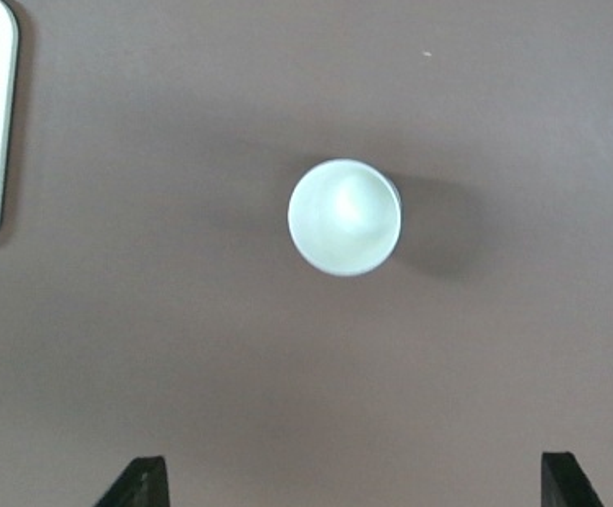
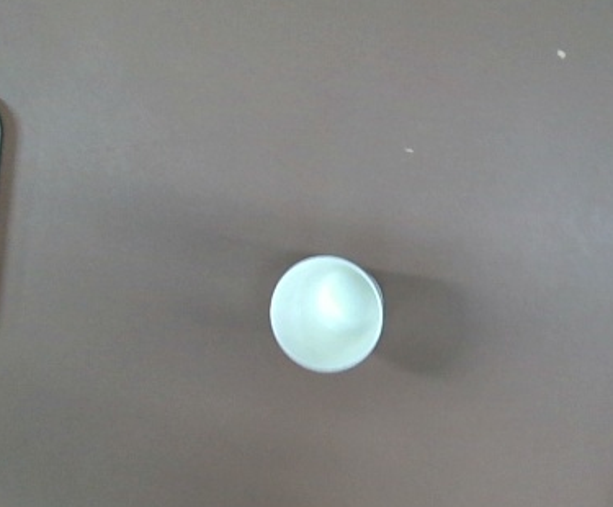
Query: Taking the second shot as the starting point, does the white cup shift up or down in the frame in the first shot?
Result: up
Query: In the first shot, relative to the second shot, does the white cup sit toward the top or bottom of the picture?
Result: top
